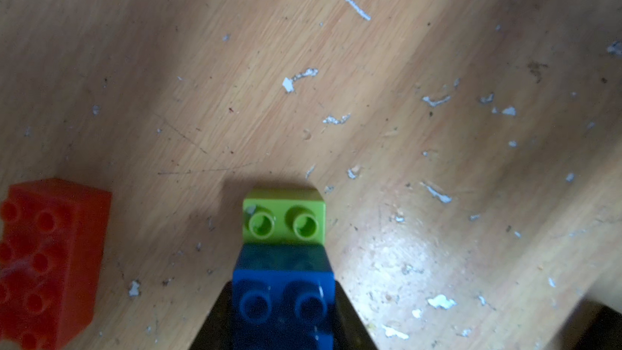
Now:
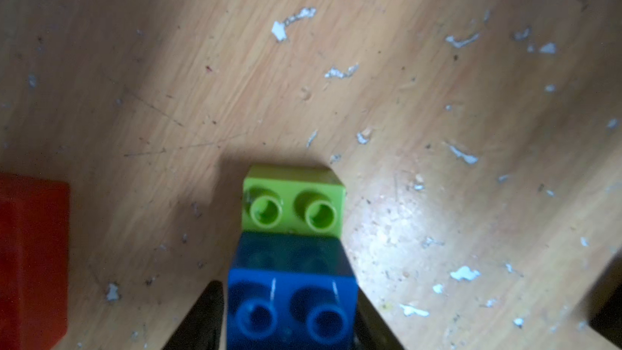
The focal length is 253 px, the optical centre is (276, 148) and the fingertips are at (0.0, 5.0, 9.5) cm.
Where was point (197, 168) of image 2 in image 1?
[214, 188]
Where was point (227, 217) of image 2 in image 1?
[235, 232]
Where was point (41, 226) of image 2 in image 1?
[88, 225]
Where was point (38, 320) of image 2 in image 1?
[74, 304]
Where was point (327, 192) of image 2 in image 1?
[311, 207]
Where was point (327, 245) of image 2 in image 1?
[313, 251]
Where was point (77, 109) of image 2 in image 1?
[126, 134]
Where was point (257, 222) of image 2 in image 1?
[254, 234]
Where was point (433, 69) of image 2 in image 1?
[412, 122]
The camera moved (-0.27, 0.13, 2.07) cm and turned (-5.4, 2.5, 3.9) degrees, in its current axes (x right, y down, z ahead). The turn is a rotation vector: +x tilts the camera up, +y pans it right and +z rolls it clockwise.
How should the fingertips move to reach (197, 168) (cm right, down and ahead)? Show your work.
Same point in image 1: (214, 188)
Lens distortion: small
Corrected for the turn = (214, 188) rotated by (5.4, -2.5, -3.9) degrees = (205, 169)
Parallax in x = 205 - 197 = 8 px, too small to triangulate
Depth by eye ≈ 9.4 cm
Right of the camera = (x - centre x) × depth / focal length = (197 - 276) × 9.4 / 253 = -2.9 cm
Down from the camera = (y - centre y) × depth / focal length = (168 - 148) × 9.4 / 253 = 0.7 cm
From the fingertips = (right, down, depth) - fingertips = (-2.9, 0.7, 9.4) - (0.0, 5.0, 9.5) = (-2.9, -4.3, -0.1) cm
Between the fingers? no
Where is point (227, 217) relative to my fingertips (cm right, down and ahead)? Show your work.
Same point in image 1: (235, 232)
Lens distortion: small
Corrected for the turn = (235, 232) rotated by (5.4, -2.5, -3.9) degrees = (230, 210)
Parallax in y = 210 - 217 = -7 px, too small to triangulate
Depth by eye ≈ 9.7 cm
Right of the camera = (x - centre x) × depth / focal length = (227 - 276) × 9.7 / 253 = -1.9 cm
Down from the camera = (y - centre y) × depth / focal length = (217 - 148) × 9.7 / 253 = 2.6 cm
From the fingertips = (right, down, depth) - fingertips = (-1.9, 2.6, 9.7) - (0.0, 5.0, 9.5) = (-1.9, -2.4, 0.2) cm
Between the fingers? no
